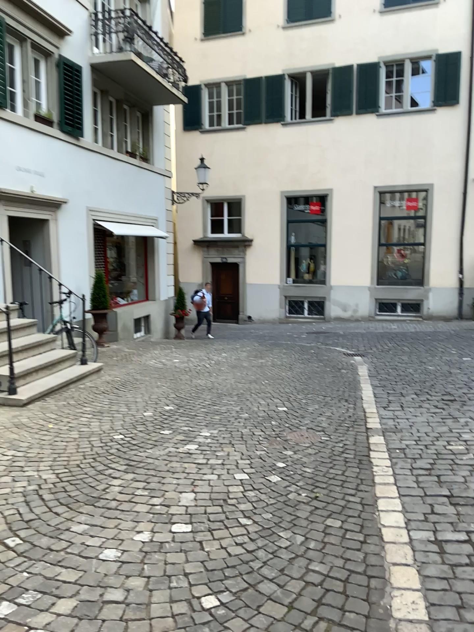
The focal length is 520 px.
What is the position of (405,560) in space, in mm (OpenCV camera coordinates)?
(838, 1236, 2631)

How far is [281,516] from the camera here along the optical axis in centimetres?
312

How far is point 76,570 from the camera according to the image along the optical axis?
2.52 meters

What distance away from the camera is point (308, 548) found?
9.06 feet

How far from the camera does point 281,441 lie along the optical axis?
177 inches

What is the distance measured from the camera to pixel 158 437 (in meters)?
4.59

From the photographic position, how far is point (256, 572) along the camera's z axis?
8.29ft

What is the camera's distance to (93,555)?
2.65 metres

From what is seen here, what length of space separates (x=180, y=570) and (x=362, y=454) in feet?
6.89

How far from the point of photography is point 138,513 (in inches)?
123

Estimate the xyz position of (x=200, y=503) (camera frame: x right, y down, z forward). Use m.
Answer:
(-0.24, 1.18, 3.26)

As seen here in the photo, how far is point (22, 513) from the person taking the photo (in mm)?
3115

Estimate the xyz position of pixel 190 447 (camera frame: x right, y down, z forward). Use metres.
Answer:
(-0.40, 1.10, 4.35)

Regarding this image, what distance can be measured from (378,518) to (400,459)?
1067mm
